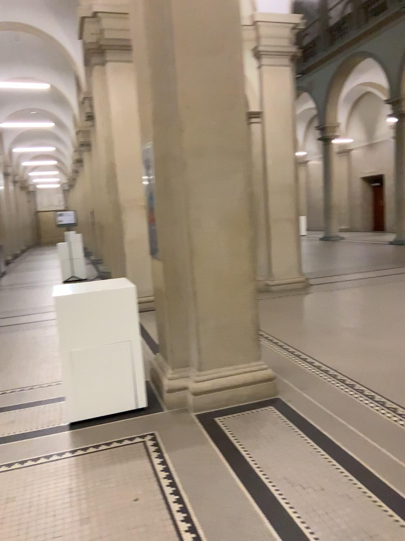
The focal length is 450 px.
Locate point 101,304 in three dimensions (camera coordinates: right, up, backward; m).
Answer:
(-0.77, -0.27, -3.38)

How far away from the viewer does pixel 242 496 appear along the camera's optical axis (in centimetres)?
238

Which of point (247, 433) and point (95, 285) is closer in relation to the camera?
point (247, 433)

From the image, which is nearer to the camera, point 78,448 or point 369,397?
point 78,448

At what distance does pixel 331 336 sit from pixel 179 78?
3.14 m

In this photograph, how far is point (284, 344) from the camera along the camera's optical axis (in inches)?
190

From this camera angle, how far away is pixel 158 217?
11.6ft

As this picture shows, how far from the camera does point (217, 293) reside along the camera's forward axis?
3514mm

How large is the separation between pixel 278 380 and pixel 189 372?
2.80 feet

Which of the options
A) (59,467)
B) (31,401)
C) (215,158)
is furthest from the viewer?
(31,401)

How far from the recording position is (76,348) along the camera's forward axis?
3.34 meters

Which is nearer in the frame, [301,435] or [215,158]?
[301,435]

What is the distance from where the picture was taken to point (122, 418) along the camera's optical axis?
342 centimetres

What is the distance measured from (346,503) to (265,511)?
1.35 feet

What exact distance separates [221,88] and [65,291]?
191 centimetres

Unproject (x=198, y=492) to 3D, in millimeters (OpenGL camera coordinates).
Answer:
(-27, -1214, -2441)

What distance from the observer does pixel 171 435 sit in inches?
122

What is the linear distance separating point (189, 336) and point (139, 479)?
1.22 metres

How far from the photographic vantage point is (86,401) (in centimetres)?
340

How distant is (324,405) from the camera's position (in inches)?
133

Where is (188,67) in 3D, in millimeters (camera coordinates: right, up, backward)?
(-114, 1467, -3275)

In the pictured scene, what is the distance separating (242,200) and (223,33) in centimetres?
122

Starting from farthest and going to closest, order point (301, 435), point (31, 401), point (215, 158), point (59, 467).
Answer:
point (31, 401) → point (215, 158) → point (301, 435) → point (59, 467)
